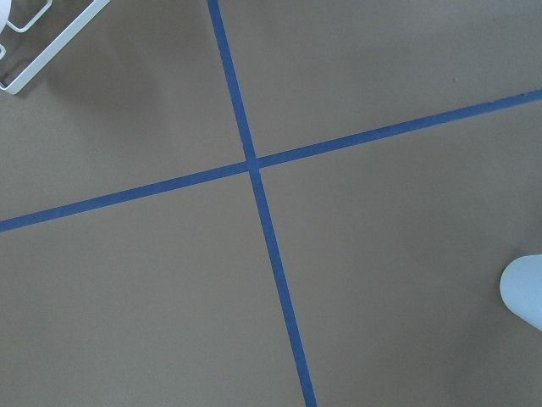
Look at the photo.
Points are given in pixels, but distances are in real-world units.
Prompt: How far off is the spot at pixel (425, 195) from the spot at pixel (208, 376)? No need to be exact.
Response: 26 centimeters.

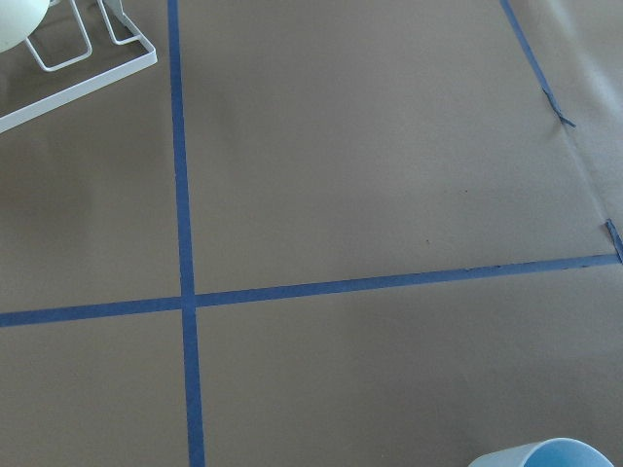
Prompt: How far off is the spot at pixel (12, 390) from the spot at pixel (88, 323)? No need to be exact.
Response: 6 centimeters.

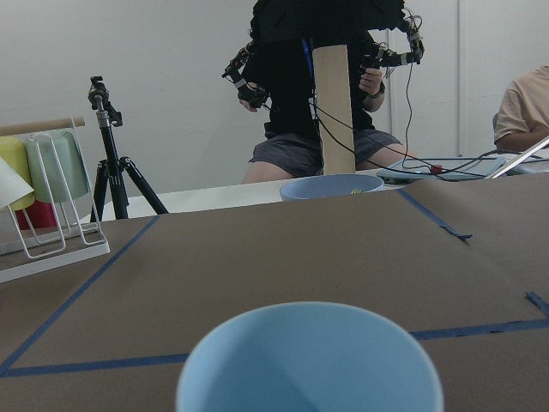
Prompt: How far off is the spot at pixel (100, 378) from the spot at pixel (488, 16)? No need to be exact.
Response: 275 centimeters.

